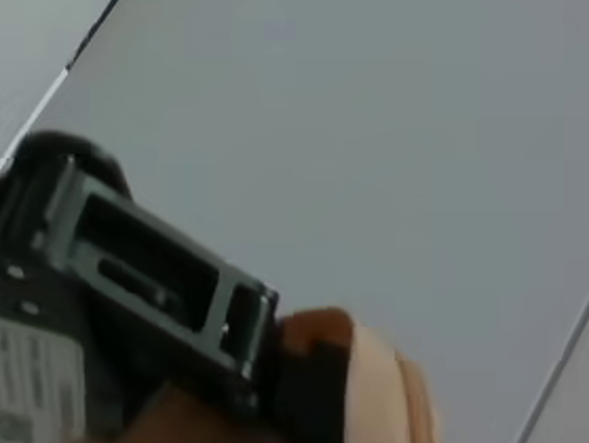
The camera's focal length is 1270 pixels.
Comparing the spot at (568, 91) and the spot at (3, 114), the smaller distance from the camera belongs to the spot at (568, 91).
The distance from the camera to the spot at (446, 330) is 23.3 inches.
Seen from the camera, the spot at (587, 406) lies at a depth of 21.4 inches.
